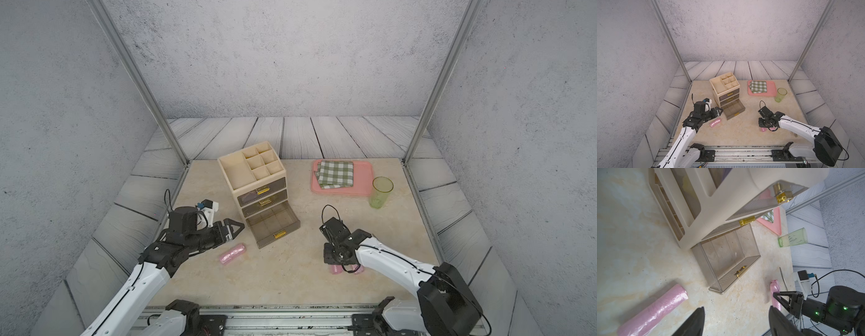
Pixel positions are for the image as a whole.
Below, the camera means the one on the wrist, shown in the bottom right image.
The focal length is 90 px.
fingertips—the pulled-out bottom drawer at [732, 274] distance? (in cm)
17.6 centimeters
